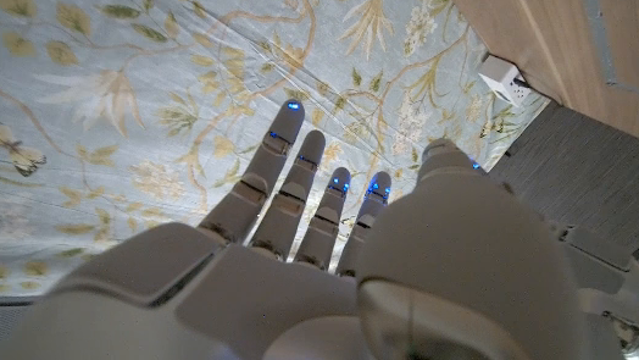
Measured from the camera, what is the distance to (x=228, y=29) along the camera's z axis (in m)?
0.426

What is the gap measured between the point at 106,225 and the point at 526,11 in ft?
2.547

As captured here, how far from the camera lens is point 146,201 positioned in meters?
0.515

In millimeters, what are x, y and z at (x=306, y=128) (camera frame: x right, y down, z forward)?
(-25, -96, 567)

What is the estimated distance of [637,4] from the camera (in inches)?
10.98

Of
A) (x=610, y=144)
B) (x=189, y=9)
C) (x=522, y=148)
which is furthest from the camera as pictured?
(x=522, y=148)

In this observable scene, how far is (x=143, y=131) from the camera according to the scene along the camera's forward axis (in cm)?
45.3

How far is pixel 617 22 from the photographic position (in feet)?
1.039

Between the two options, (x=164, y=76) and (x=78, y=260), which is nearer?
(x=164, y=76)

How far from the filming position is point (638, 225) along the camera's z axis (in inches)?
47.64

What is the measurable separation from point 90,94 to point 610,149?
6.547 feet

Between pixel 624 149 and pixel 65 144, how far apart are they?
205.5 cm

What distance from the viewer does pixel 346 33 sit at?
498 millimetres

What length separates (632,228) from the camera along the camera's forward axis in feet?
4.002

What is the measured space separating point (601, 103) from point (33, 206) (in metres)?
1.009

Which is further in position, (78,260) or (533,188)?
(533,188)

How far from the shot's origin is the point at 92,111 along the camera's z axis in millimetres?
414

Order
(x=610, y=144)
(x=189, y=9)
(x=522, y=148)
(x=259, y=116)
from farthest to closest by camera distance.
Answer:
(x=522, y=148) → (x=610, y=144) → (x=259, y=116) → (x=189, y=9)

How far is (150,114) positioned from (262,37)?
210mm

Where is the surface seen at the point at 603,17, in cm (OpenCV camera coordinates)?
(34.0, -17.9, 32.4)

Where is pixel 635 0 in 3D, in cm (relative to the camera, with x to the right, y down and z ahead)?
(32.3, -16.8, 27.6)

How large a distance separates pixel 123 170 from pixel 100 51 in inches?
6.75

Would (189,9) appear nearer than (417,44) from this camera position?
Yes
